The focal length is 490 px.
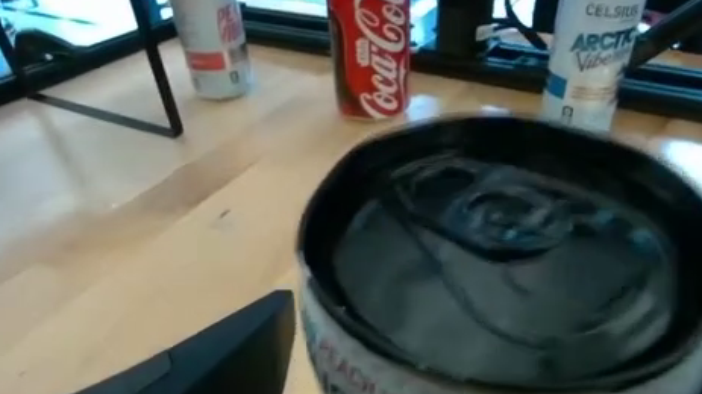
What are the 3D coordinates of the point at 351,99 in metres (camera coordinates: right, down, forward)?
(0.001, -0.081, 0.415)

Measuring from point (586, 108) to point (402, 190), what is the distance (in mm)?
335

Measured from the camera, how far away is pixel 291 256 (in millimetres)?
295

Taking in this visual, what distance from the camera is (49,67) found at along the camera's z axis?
534mm

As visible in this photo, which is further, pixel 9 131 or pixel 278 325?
pixel 9 131

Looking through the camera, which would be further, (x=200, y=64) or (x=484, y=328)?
(x=200, y=64)

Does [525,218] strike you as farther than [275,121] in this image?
No

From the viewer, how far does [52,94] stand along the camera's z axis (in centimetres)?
51.8

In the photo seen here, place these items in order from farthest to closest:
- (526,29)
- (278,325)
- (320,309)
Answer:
(526,29), (278,325), (320,309)

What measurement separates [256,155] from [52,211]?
14.4cm

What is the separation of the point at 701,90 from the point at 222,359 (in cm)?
49.6

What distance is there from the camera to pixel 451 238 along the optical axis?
0.252 feet

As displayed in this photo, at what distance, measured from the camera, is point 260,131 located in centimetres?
42.8

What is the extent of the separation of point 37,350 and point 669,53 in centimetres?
59.6

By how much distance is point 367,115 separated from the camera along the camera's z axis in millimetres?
419

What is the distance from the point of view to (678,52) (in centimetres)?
50.0

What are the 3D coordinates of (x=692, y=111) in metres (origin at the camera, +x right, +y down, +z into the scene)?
(0.289, -0.073, 0.393)

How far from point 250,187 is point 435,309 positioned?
30.3 centimetres

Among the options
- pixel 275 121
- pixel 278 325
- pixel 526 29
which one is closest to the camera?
pixel 278 325

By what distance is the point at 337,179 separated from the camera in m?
0.08

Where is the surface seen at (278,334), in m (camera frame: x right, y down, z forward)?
(-0.014, 0.026, 0.095)

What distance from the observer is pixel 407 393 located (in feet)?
0.19
